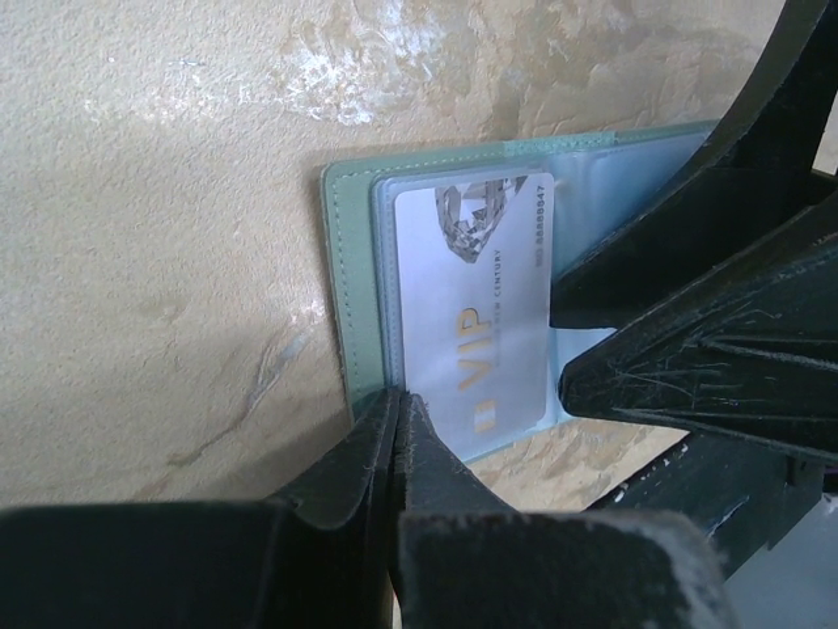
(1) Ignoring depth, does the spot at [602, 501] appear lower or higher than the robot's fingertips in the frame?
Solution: Lower.
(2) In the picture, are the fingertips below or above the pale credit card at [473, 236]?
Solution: Below.
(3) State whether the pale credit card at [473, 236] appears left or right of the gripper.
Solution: Right.
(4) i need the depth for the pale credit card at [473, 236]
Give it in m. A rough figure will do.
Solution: 0.14m.
